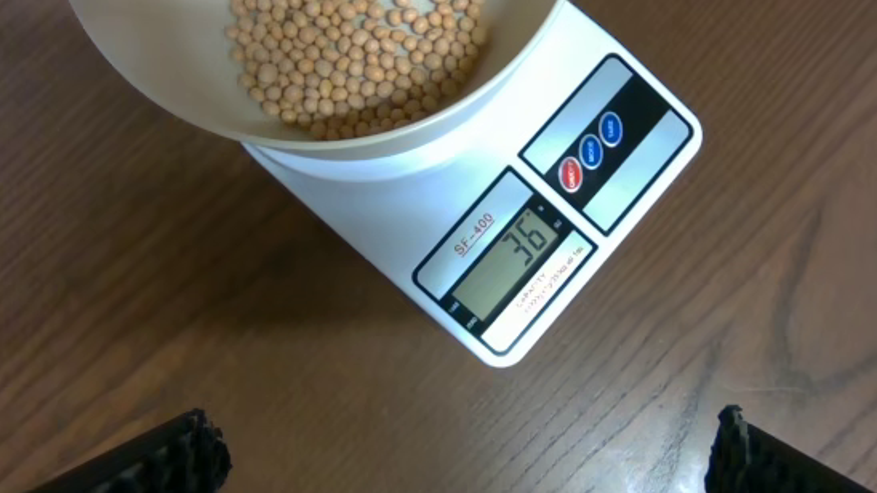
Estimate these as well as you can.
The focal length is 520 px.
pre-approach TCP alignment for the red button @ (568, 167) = right 45mm; up 7mm
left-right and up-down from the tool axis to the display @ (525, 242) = right 25mm; down 23mm
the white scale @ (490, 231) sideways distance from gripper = right 8mm
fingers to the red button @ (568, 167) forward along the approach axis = 167mm
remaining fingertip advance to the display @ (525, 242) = 148mm
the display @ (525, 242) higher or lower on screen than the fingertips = higher
